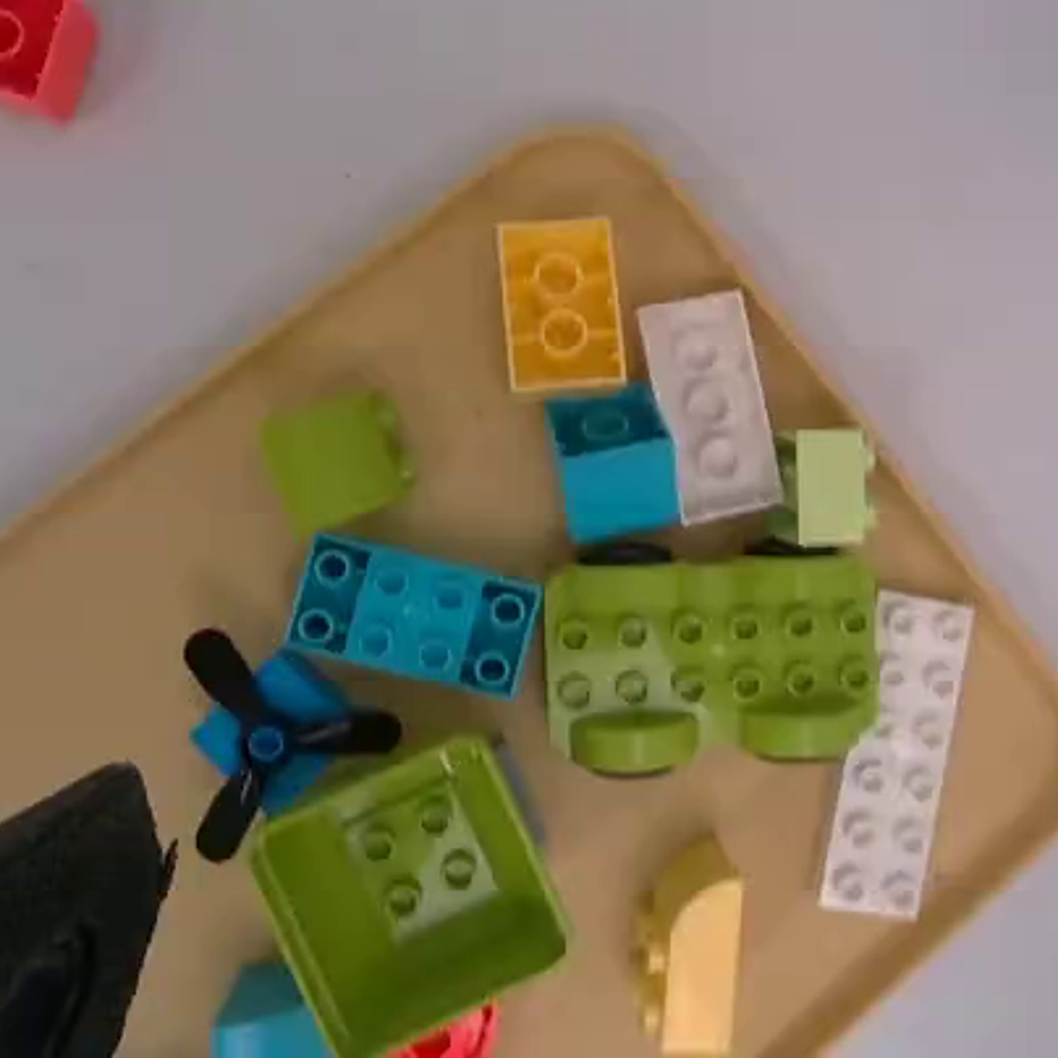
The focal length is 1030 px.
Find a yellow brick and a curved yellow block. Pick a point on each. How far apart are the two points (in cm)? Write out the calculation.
Yellow brick: at (559, 302), depth ≈ 29.0 cm
Curved yellow block: at (697, 954), depth ≈ 27.9 cm
Gap in the image plane ≈ 18.4 cm
Depth gap = 29.0 - 27.9 = 1.1 cm
Distance = sqrt(gap in the image plane^2 + depth gap^2) = sqrt(18.4^2 + 1.1^2) = 18.4 cm
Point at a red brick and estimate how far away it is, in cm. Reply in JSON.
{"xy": [9, 37], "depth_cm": 28.0}
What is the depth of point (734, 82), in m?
0.324
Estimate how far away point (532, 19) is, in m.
0.315
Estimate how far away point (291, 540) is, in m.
0.297
